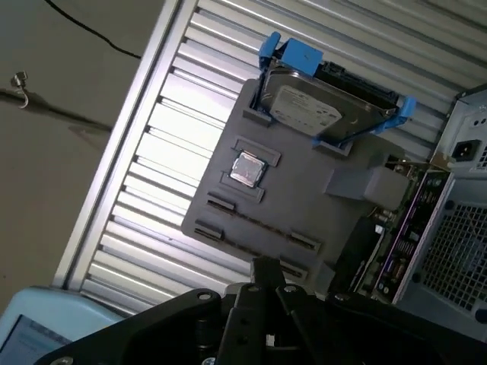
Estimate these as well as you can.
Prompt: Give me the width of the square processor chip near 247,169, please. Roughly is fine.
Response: Maybe 4 centimeters.

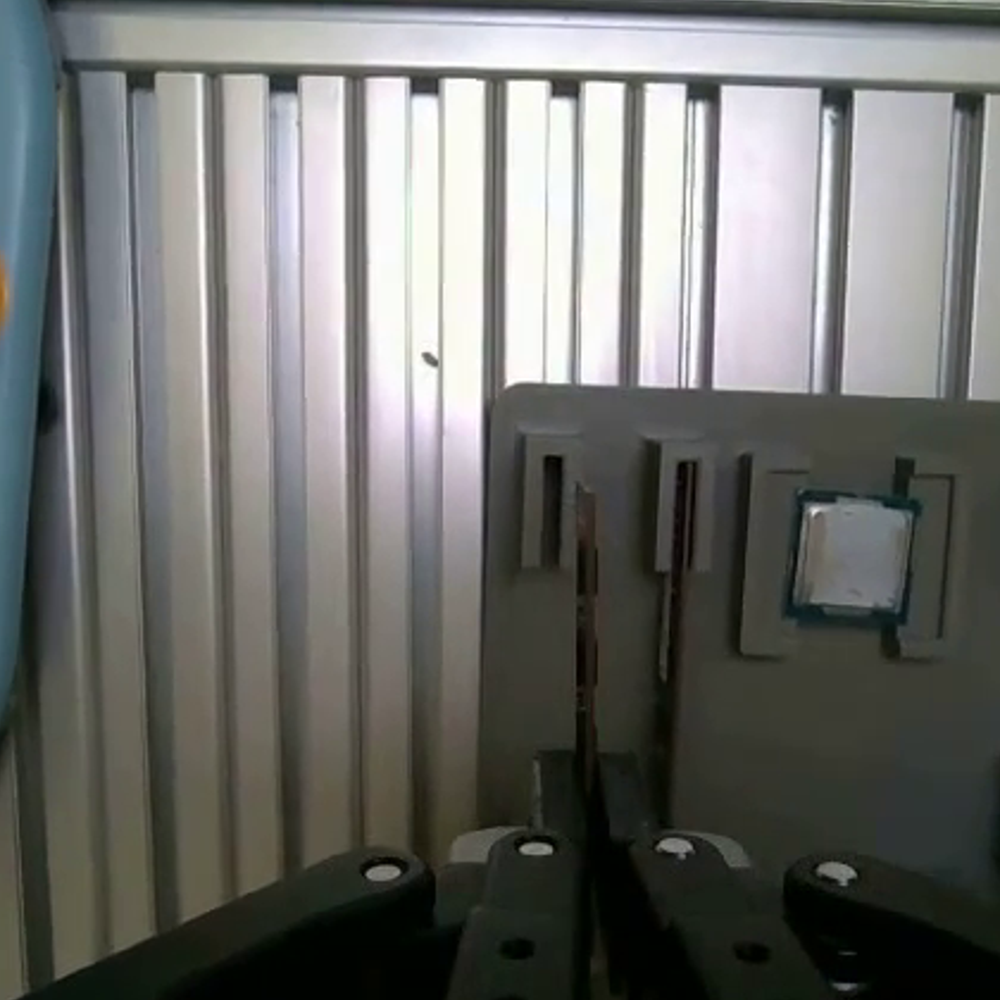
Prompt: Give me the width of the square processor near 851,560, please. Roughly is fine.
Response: Maybe 3 centimeters.

